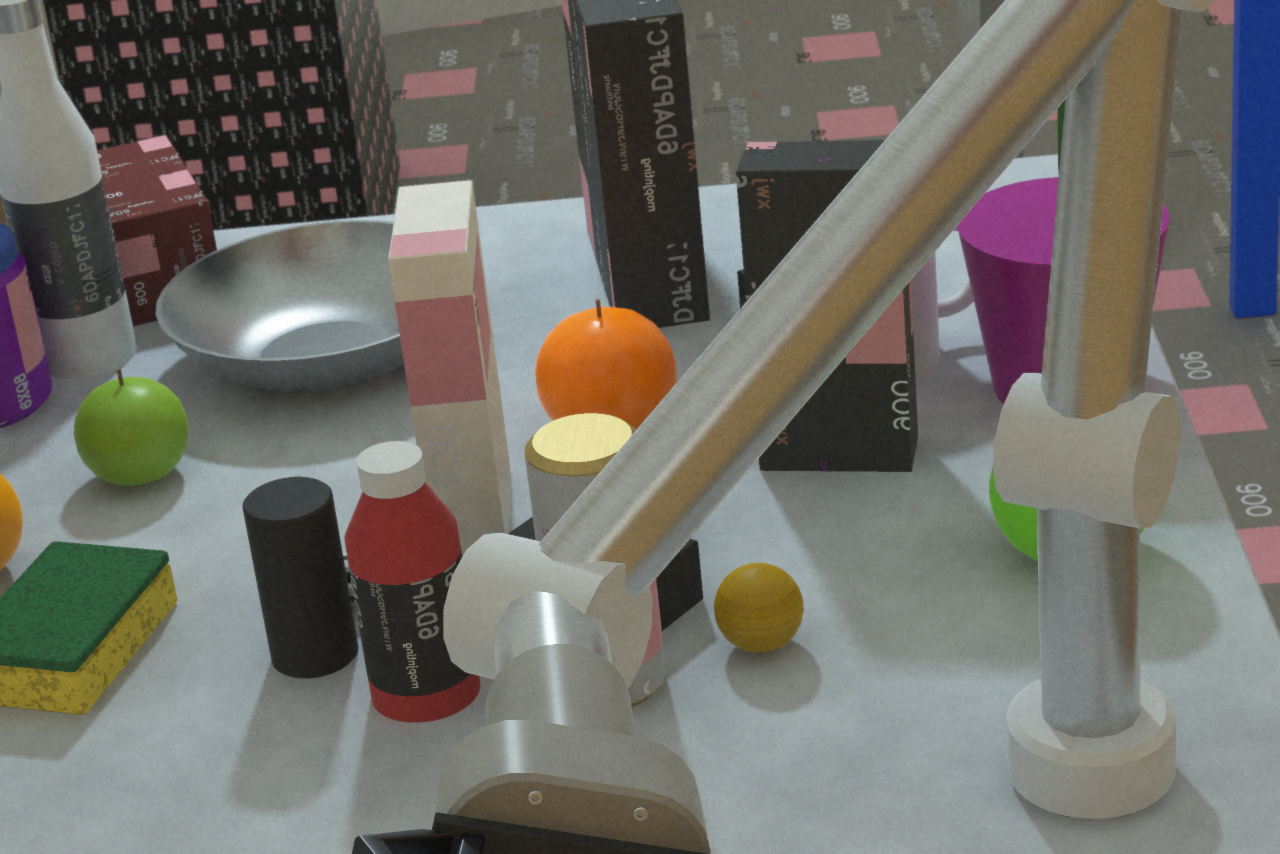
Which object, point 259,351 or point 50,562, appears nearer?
point 50,562

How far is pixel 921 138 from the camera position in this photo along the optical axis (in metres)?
1.004

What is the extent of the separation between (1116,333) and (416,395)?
1.324ft

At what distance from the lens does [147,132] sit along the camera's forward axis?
3.674m

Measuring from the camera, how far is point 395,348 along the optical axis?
1.508 meters

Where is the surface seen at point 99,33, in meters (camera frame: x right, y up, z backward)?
(-0.734, 0.534, -3.604)

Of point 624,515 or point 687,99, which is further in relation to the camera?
point 687,99

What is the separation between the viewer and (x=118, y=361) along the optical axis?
1604 mm

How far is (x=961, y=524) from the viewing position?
53.39 inches

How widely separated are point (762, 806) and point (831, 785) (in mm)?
33

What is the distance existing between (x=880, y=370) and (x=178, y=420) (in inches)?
15.22

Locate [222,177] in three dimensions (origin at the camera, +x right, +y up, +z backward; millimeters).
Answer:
(-583, 348, -3708)

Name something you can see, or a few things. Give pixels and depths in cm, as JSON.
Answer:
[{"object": "sponge", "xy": [78, 622], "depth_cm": 129.1}]

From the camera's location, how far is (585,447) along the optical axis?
1.186 m

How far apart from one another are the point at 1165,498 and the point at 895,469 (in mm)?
330

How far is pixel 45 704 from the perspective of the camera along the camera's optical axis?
4.191 ft

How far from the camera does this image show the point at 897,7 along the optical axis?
15.190 ft

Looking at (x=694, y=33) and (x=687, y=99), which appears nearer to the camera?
(x=687, y=99)
